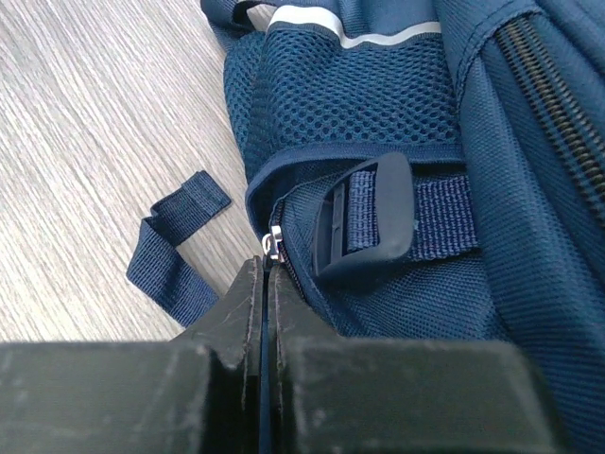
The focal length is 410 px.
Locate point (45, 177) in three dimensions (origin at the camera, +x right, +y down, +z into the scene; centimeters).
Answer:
(-13.9, -2.7, 21.1)

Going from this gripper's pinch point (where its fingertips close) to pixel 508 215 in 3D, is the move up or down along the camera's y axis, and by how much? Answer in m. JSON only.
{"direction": "up", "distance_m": 0.021}

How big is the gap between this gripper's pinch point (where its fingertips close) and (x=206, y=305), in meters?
0.067

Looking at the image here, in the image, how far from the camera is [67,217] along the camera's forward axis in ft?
0.676

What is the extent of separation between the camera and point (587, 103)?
4.29 inches

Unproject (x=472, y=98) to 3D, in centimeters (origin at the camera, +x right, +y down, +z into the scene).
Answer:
(5.4, -4.1, 13.5)

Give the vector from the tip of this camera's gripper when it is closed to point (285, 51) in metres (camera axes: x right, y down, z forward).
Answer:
(0.006, -0.088, 0.015)

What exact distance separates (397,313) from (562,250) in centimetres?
5.1

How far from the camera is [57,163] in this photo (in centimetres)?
21.4

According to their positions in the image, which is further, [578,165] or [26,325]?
[26,325]

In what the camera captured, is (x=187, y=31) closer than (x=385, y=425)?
No

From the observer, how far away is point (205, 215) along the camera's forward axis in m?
0.217

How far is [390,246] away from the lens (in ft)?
0.404

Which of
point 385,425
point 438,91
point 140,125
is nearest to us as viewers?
point 385,425

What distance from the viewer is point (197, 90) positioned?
0.240 metres

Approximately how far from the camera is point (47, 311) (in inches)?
7.54

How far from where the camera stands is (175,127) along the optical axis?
9.06 inches

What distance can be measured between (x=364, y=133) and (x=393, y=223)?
40 mm

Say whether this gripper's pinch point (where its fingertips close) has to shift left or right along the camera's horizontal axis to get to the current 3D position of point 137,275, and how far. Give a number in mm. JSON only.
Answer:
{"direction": "left", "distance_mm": 70}

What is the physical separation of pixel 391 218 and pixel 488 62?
0.060 meters

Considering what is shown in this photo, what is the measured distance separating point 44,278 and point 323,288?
148 mm

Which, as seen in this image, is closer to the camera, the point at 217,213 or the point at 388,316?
the point at 388,316

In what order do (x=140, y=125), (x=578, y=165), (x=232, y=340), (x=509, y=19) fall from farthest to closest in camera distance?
(x=140, y=125) → (x=509, y=19) → (x=578, y=165) → (x=232, y=340)

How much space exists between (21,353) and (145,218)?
187mm

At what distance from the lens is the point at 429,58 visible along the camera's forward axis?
0.158 m

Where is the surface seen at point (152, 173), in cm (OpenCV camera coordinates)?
(-8.3, -2.9, 22.0)

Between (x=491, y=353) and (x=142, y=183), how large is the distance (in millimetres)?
212
